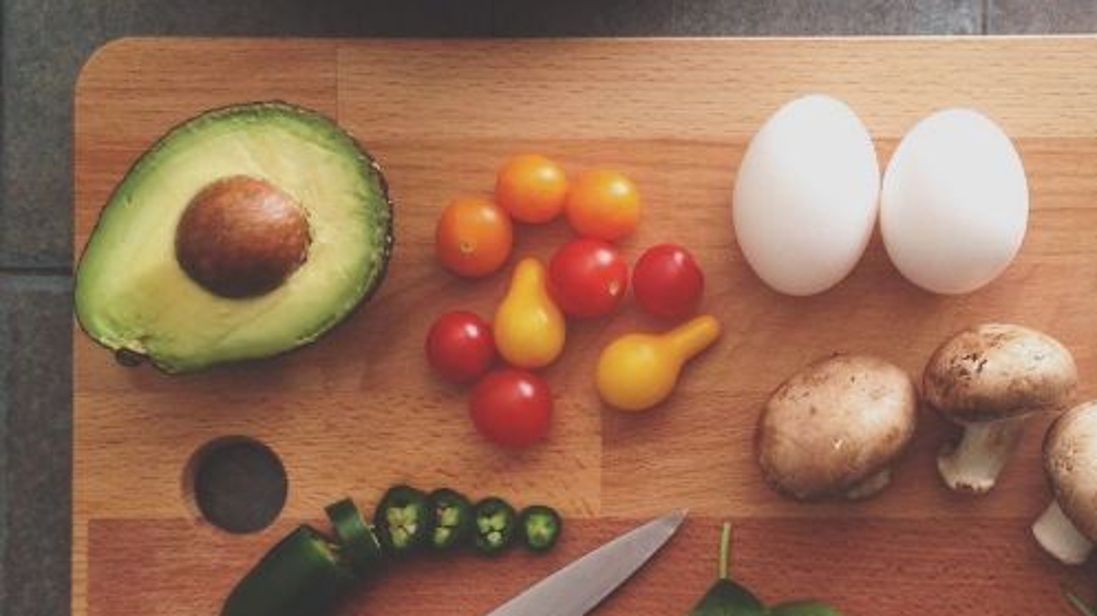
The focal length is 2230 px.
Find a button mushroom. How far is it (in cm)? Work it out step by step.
Pixel: (994, 396)
Edge pixels: (945, 482), (1031, 330)
Apparent size = √((1031 − 945)² + (482 − 330)²) = 175 px
Actual size ≈ 5.0 cm
Depth = focal length × actual size / apparent size = 2230 × 5.0 / 175 = 63.7 cm
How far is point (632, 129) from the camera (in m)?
0.678
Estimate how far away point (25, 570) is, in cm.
70.3
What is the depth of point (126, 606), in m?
0.680
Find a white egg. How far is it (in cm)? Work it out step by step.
Pixel: (806, 195)
Edge pixels: (791, 294), (824, 98)
Apparent size = √((824 − 791)² + (294 − 98)²) = 199 px
Actual size ≈ 5.7 cm
Depth = focal length × actual size / apparent size = 2230 × 5.7 / 199 = 63.9 cm
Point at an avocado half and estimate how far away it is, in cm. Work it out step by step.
Pixel: (235, 241)
Edge pixels: (78, 321), (378, 168)
Apparent size = √((378 − 78)² + (321 − 168)²) = 337 px
Actual size ≈ 9.5 cm
Depth = focal length × actual size / apparent size = 2230 × 9.5 / 337 = 62.9 cm
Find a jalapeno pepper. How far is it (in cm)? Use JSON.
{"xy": [281, 599], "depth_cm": 66.4}
